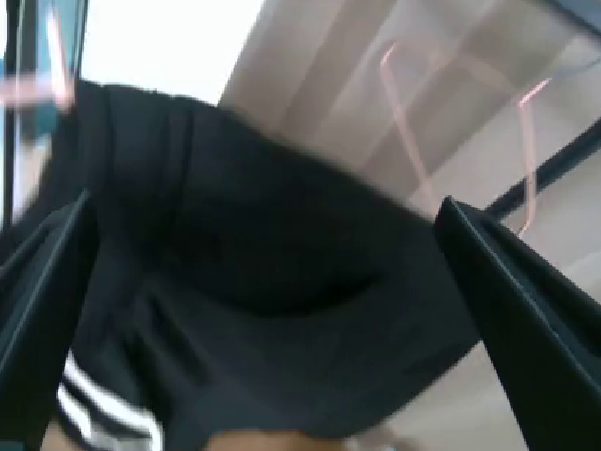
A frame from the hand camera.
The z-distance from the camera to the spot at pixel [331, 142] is 89 centimetres.
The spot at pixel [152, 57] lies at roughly 122 centimetres from the camera.
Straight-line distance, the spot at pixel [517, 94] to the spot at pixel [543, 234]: 23 centimetres.
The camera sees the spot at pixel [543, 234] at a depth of 79 centimetres.
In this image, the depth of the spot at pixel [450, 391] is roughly 109 centimetres.
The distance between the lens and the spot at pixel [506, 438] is 109 centimetres.
